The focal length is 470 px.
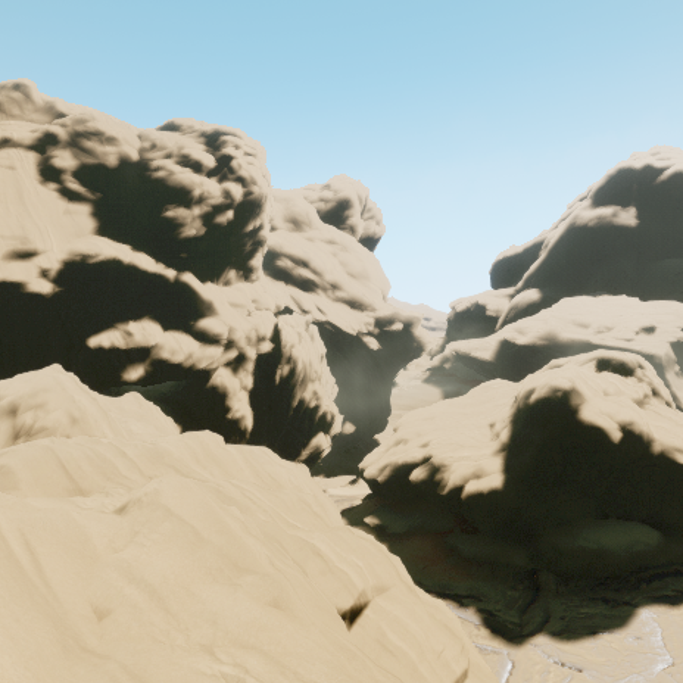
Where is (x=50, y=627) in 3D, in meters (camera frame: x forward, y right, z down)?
(5.32, -3.00, 2.97)

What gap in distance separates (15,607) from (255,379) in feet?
120

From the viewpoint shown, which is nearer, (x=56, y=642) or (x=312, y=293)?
(x=56, y=642)

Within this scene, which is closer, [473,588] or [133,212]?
[473,588]

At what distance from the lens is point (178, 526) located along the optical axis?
7.46m

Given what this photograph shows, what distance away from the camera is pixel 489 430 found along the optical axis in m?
35.6

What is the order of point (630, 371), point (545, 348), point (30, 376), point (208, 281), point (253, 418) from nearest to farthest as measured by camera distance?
point (30, 376)
point (630, 371)
point (253, 418)
point (208, 281)
point (545, 348)

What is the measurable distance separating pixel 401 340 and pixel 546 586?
4306 centimetres

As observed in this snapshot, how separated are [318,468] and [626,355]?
35.8 metres

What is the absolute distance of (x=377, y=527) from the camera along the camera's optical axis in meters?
35.6

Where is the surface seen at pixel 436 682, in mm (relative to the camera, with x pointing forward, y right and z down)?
(11262, 2274, 7965)

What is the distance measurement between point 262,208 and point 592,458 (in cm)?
3700

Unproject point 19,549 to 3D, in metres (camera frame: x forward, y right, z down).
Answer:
(6.29, -3.94, 2.56)

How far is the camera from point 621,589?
988 inches

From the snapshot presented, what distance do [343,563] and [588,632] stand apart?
58.1 ft

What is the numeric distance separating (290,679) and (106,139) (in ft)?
161

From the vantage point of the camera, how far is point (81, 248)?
37.1m

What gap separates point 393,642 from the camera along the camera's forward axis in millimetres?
11534

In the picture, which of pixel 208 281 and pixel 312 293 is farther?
pixel 312 293

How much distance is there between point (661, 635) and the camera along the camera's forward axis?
70.9ft

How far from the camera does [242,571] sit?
7.09m

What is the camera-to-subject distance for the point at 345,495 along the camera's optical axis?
162 feet

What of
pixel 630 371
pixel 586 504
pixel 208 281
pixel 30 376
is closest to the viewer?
pixel 30 376
